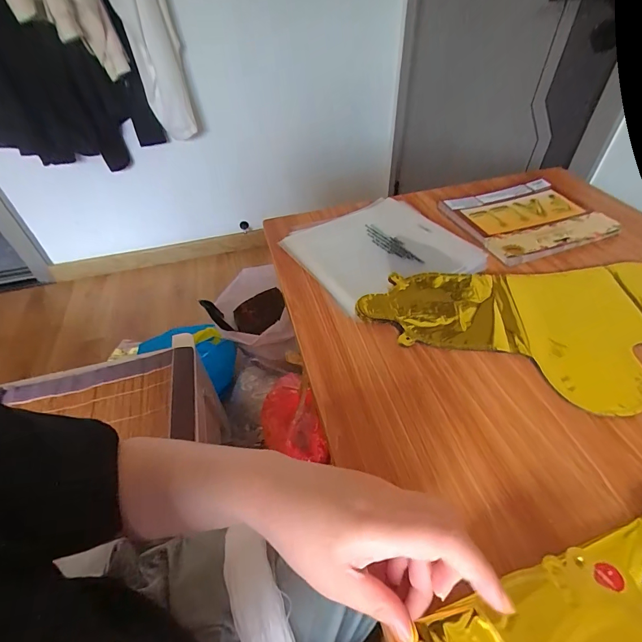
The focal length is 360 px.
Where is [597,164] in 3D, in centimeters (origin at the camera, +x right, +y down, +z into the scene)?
(56.6, -32.0, 72.9)

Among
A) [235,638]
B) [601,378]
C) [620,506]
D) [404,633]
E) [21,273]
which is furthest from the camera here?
[21,273]

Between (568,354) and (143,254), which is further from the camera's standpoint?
(143,254)

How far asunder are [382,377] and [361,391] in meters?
0.026

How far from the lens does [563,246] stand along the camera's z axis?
1.536ft

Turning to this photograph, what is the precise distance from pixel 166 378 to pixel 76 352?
1293mm

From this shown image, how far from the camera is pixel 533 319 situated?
0.386 meters

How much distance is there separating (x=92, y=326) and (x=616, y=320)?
198.4 cm

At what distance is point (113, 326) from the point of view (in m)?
1.776

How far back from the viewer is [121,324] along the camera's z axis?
1784mm

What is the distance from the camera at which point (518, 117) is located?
1.394 m

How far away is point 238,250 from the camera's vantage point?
1.745m

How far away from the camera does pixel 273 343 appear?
1090mm

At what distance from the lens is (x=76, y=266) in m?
1.647

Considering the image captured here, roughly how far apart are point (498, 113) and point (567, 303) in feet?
4.316

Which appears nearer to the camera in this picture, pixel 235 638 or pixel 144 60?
pixel 235 638

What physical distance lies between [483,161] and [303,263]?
1425mm

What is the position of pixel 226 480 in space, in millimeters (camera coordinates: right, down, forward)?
(-69, 117, 261)

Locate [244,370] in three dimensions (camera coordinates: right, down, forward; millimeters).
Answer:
(-239, 154, 1110)

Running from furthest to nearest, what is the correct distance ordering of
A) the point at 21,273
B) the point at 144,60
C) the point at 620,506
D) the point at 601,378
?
1. the point at 21,273
2. the point at 144,60
3. the point at 601,378
4. the point at 620,506

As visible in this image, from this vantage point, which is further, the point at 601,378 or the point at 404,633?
the point at 601,378

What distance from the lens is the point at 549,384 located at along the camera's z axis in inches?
13.23

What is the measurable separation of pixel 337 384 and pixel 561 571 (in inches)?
8.12
